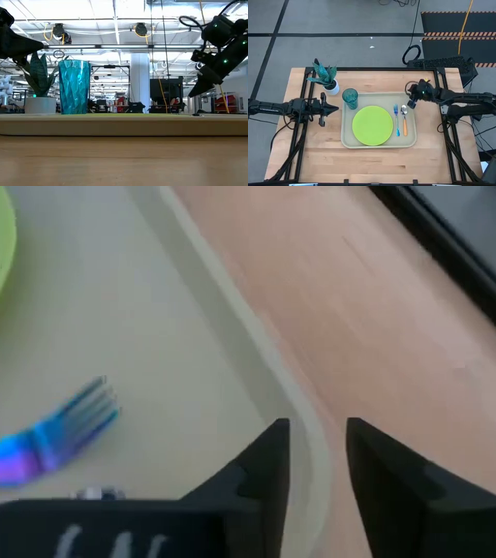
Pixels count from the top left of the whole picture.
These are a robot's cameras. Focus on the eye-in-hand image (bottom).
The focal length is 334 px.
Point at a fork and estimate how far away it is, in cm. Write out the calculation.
Location: (40, 439)
Opposite edges: (25, 429), (52, 471)
Size in the image = sqrt((52 - 25)**2 + (471 - 429)**2) = 50 px
Real size ~ 2.0 cm
Depth = focal length * real size / size in the image = 334 * 2.0 / 50 = 13.4 cm
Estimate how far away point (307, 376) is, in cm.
17.9
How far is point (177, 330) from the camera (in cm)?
18.1
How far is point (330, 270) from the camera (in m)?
0.24
